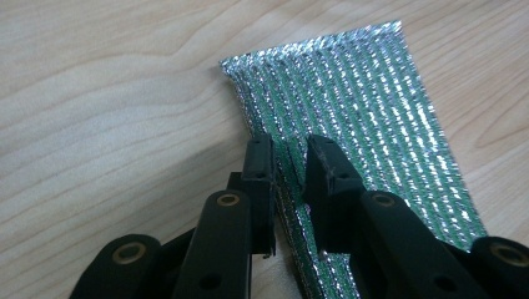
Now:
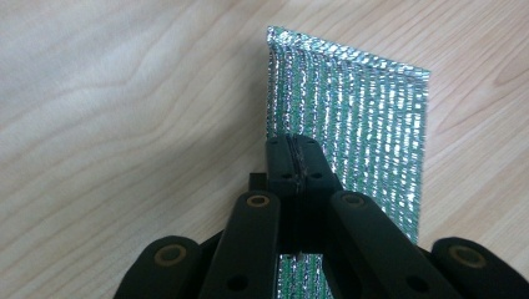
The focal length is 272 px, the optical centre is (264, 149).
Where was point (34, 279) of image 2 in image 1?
[26, 242]
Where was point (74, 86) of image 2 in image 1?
[123, 51]
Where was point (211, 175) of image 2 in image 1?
[241, 154]
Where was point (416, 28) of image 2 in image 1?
[447, 46]
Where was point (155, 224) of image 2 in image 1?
[173, 199]
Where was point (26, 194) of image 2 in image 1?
[48, 146]
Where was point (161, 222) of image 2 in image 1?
[180, 197]
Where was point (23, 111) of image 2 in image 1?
[70, 66]
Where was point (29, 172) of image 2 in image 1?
[57, 123]
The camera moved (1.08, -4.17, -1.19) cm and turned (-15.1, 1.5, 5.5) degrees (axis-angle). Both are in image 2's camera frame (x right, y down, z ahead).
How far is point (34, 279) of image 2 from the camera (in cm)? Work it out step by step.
Same point in image 1: (26, 242)
Lens distortion: small
Without the rotation = (26, 242) rotated by (15.1, -1.5, -5.5) degrees = (35, 190)
Shift in y = 190 - 279 = -89 px
Pixels from centre = 190 - 149 = 41 px
Depth = (focal length * move down - pixels from centre * move ahead) / shift = (272 * (-4.17) - 41 * (-1.19)) / (-89) = (-1134.24 - (-48.79)) / (-89) = -1085.45 / (-89) = 12.2 cm
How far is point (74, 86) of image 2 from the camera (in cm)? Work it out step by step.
Same point in image 1: (123, 51)
Lens distortion: small
Without the rotation = (123, 51) rotated by (15.1, -1.5, -5.5) degrees = (79, -25)
Shift in y = -25 - 86 = -111 px
Pixels from centre = -25 - 149 = -174 px
Depth = (focal length * move down - pixels from centre * move ahead) / shift = (272 * (-4.17) - (-174) * (-1.19)) / (-111) = (-1134.24 - 207.06) / (-111) = -1341.3 / (-111) = 12.1 cm
